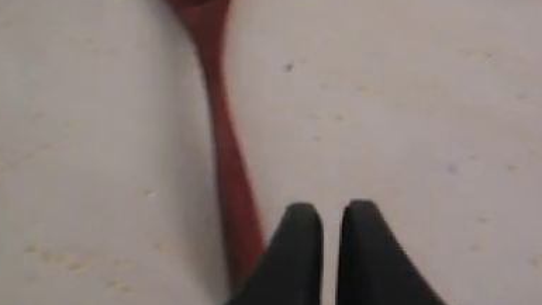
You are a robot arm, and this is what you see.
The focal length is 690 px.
What's the forward offset of the spoon at x=206, y=28 from the fingertips along the tool axis? Round it.
18 cm.
Before grasping the spoon at x=206, y=28, does the gripper need to go left? Yes or no?
Yes.
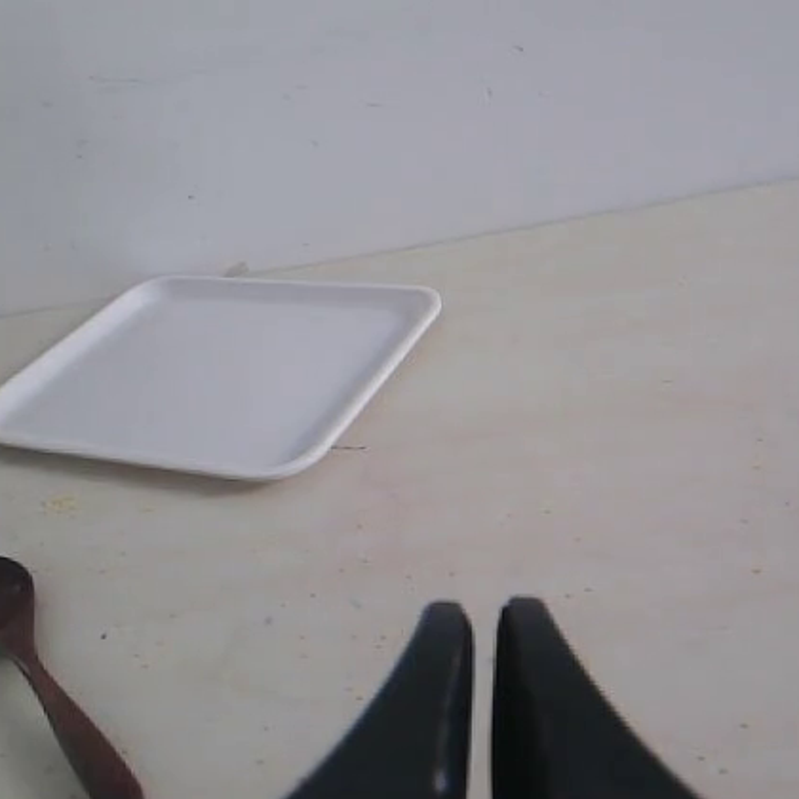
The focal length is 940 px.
What's the forward offset of the wooden spoon at x=38, y=687 from the fingertips along the tool axis? Round it.
23 cm.
Before grasping the wooden spoon at x=38, y=687, does the gripper need to go left? Yes or no?
Yes.
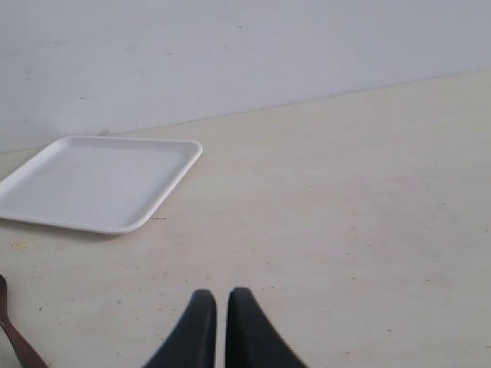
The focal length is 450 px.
What's the forward offset of the wooden spoon at x=13, y=340 from the fingertips along the tool axis? Round it.
22 cm.
Before grasping the wooden spoon at x=13, y=340, does the gripper need to go left? Yes or no?
Yes.
